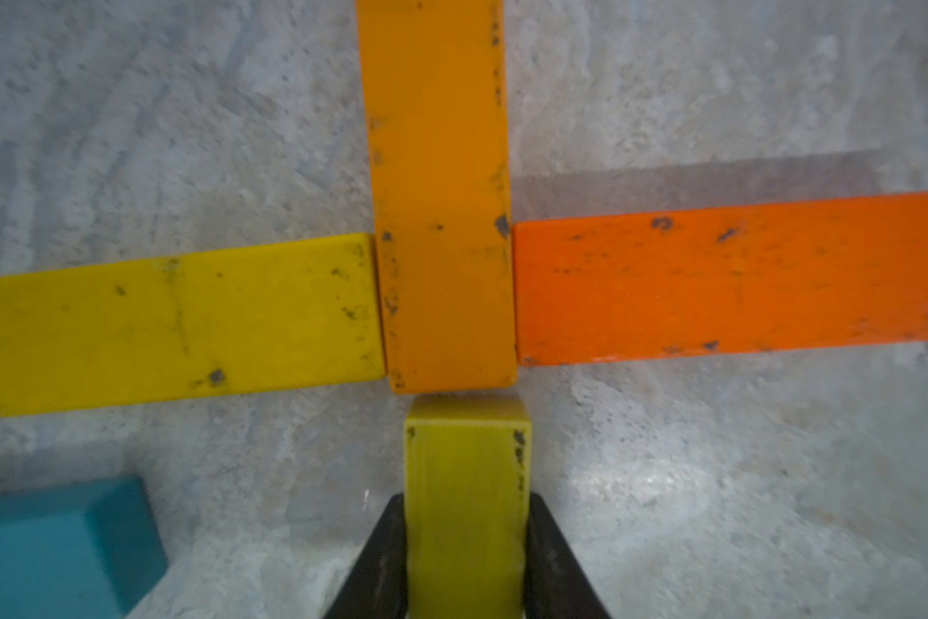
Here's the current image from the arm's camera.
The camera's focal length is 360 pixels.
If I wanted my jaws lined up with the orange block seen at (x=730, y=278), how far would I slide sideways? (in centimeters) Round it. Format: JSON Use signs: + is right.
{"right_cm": 5}
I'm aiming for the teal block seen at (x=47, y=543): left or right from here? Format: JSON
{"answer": "left"}
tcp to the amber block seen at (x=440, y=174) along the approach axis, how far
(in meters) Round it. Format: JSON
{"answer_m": 0.01}
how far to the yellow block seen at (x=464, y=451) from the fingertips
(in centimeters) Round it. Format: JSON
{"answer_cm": 3}
